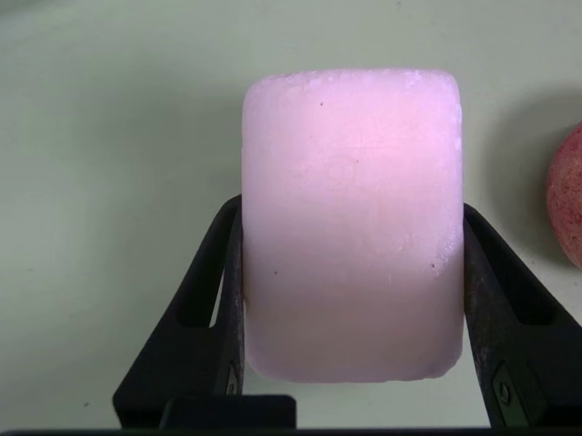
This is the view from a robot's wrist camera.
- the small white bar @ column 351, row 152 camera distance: 106 millimetres
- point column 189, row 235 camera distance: 172 millimetres
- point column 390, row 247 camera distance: 106 millimetres
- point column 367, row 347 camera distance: 108 millimetres
